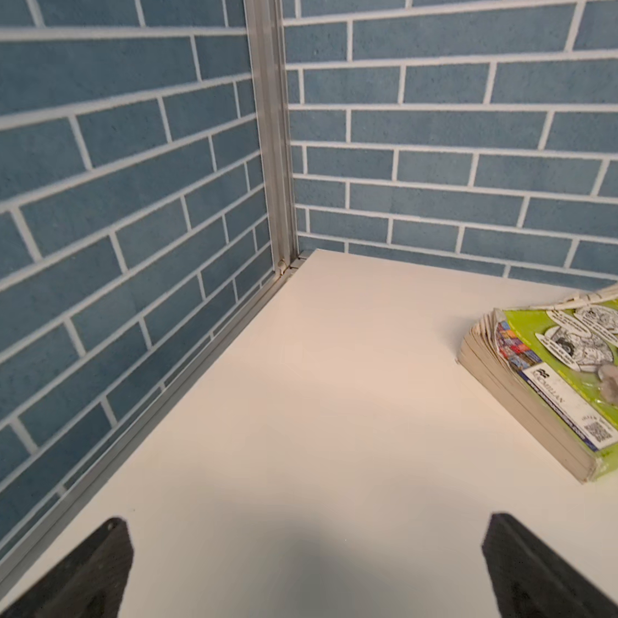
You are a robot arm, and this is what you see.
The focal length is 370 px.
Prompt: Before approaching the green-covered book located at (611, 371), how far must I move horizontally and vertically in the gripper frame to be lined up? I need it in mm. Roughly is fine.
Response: 219 millimeters right / 68 millimeters down.

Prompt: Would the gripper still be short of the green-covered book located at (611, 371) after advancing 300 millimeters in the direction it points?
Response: No.

